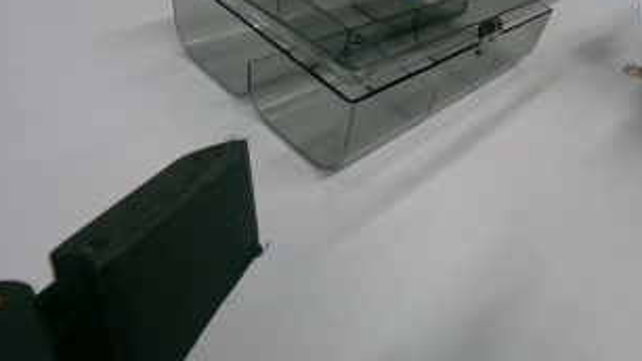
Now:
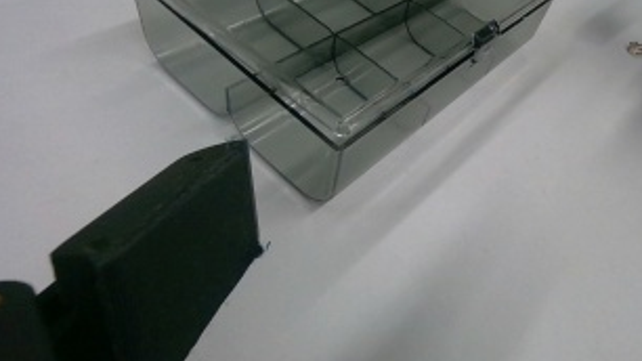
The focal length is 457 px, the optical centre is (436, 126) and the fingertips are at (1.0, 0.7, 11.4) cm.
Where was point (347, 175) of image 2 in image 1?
[357, 142]
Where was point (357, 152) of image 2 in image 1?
[368, 118]
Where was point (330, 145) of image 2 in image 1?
[344, 100]
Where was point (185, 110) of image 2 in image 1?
[207, 90]
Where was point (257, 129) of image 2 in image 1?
[274, 104]
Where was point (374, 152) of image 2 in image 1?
[383, 131]
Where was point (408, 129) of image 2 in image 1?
[415, 117]
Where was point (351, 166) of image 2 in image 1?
[362, 134]
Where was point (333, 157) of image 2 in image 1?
[346, 113]
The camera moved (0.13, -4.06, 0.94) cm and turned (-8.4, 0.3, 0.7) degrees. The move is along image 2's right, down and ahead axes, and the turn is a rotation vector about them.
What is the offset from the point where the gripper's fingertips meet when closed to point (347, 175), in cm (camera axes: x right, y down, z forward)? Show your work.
Match in image 1: (357, 142)
Lens distortion: small
Corrected for the turn = (357, 142) rotated by (8.4, -0.3, -0.7) degrees = (354, 76)
Parallax in y = 76 − 175 = -99 px
Pixels from centre = 76 − 126 = -50 px
Depth = (focal length × move down − pixels from centre × move ahead) / parallax = (457 × (-4.06) − (-50) × 0.94) / (-99) = (-1855.42 − (-47)) / (-99) = -1808.42 / (-99) = 18.3 cm
Right of the camera = (x − centre x) × depth / focal length = (347 − 436) × 18.3 / 457 = -3.6 cm
Down from the camera = (y − centre y) × depth / focal length = (175 − 126) × 18.3 / 457 = 2.0 cm
Offset = (right, down, depth) − fingertips = (-3.6, 2.0, 18.3) − (1.0, 0.7, 11.4) = (-4.6, 1.3, 6.9) cm
Between the fingers? no
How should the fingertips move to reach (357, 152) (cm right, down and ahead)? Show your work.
Match in image 1: (368, 118)
Lens distortion: small
Corrected for the turn = (368, 118) rotated by (8.4, -0.3, -0.7) degrees = (364, 51)
Parallax in y = 51 − 152 = -101 px
Pixels from centre = 51 − 126 = -75 px
Depth = (focal length × move down − pixels from centre × move ahead) / parallax = (457 × (-4.06) − (-75) × 0.94) / (-101) = (-1855.42 − (-70.5)) / (-101) = -1784.92 / (-101) = 17.7 cm
Right of the camera = (x − centre x) × depth / focal length = (357 − 436) × 17.7 / 457 = -3.1 cm
Down from the camera = (y − centre y) × depth / focal length = (152 − 126) × 17.7 / 457 = 1.0 cm
Offset = (right, down, depth) − fingertips = (-3.1, 1.0, 17.7) − (1.0, 0.7, 11.4) = (-4.1, 0.3, 6.3) cm
Between the fingers? no
